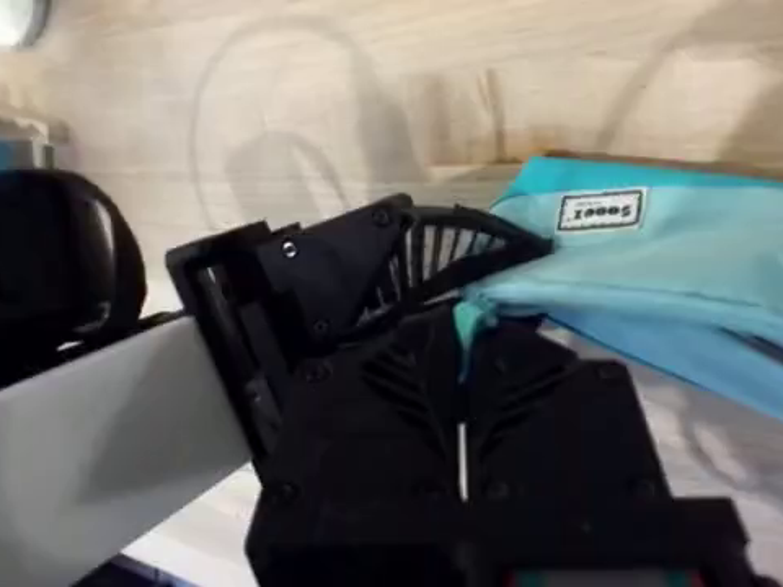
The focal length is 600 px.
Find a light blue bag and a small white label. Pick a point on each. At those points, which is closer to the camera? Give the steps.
Light blue bag: at (731, 250), depth ≈ 20.7 cm
Small white label: at (607, 209), depth ≈ 24.0 cm
Compare the depths: 20.7 < 24.0
Closer to the camera: light blue bag
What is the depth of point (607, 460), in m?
0.115
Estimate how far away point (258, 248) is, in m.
0.208
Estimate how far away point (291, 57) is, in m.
0.342
